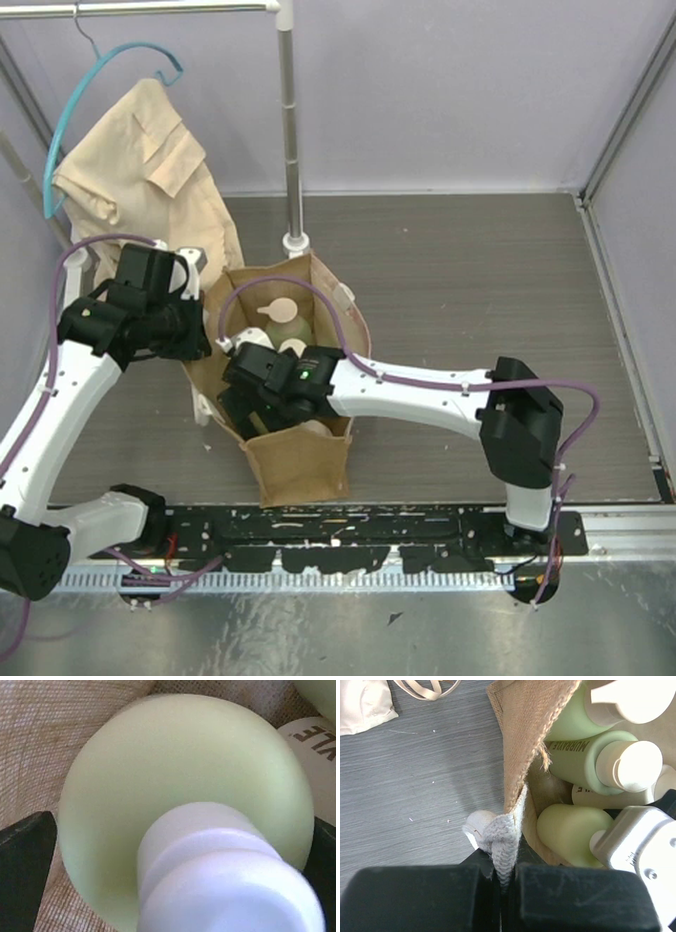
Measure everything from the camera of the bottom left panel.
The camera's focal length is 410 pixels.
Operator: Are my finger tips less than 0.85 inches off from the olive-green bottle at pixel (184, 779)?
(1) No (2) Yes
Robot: (1) No
